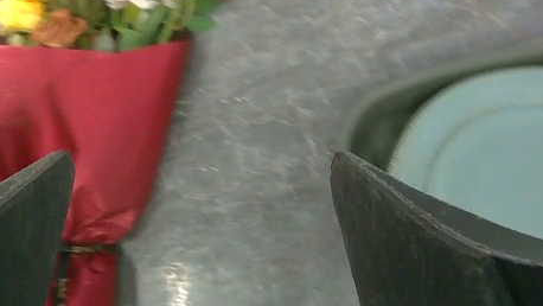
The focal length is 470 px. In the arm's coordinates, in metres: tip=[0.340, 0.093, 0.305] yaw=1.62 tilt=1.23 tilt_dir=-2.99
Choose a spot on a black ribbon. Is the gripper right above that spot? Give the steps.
Black ribbon: at (70, 248)
Where the gripper would land: (293, 229)
Offset right in the image ≈ -0.194 m
Offset up in the image ≈ -0.014 m
Image right, in the arm's axes = (cos(yaw), sin(yaw)) = (cos(1.62), sin(1.62)) = (-0.049, 0.999)
Image up, in the arm's axes = (-sin(yaw), cos(yaw)) = (-0.999, -0.049)
Move = offset right * image right + offset up * image up = -0.194 * (-0.049, 0.999) + (-0.014) * (-0.999, -0.049) = (0.023, -0.193) m
Goal = tip + move = (0.340, 0.093) + (0.023, -0.193) = (0.363, -0.100) m
Distance to move = sqrt(0.023^2 + (-0.193)^2) = 0.194 m
Lined up (within 0.02 m)? 0.194 >= 0.02, so no
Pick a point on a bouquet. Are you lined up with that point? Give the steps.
Bouquet: at (102, 7)
Where the gripper would land: (293, 229)
Offset right in the image ≈ -0.174 m
Offset up in the image ≈ 0.224 m
Image right, in the arm's axes = (cos(yaw), sin(yaw)) = (cos(1.62), sin(1.62)) = (-0.049, 0.999)
Image up, in the arm's axes = (-sin(yaw), cos(yaw)) = (-0.999, -0.049)
Move = offset right * image right + offset up * image up = -0.174 * (-0.049, 0.999) + 0.224 * (-0.999, -0.049) = (-0.215, -0.185) m
Goal = tip + move = (0.340, 0.093) + (-0.215, -0.185) = (0.125, -0.092) m
Distance to move = sqrt((-0.215)^2 + (-0.185)^2) = 0.284 m
Lined up (within 0.02 m)? 0.284 >= 0.02, so no
